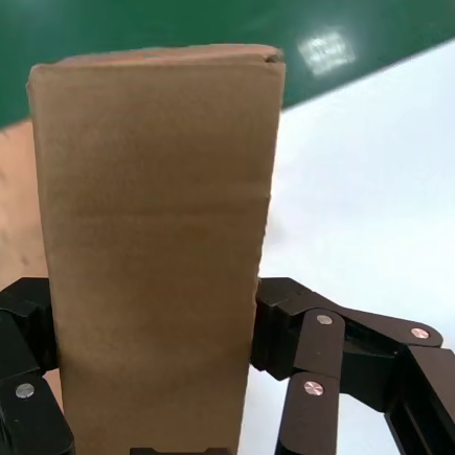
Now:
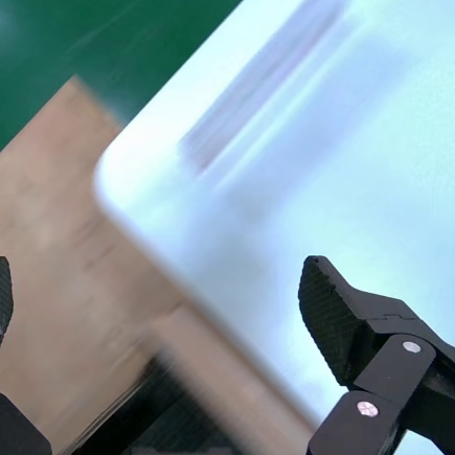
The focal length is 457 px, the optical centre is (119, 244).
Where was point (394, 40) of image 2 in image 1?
[293, 220]
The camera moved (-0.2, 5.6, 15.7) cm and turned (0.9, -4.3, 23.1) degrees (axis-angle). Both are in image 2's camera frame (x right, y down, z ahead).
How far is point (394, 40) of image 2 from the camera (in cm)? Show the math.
In image 1: (293, 220)
Lens distortion: small
Without the rotation = (293, 220) rotated by (-0.9, 4.3, -23.1) degrees = (309, 151)
Parallax in y = 151 - 40 = 111 px
Pixels from centre = 151 - 244 = -93 px
Depth = (focal length * move down - pixels from centre * move ahead) / parallax = (457 * 5.6 - (-93) * 15.7) / 111 = (2559.2 - (-1460.1)) / 111 = 4019.3 / 111 = 36.2 cm
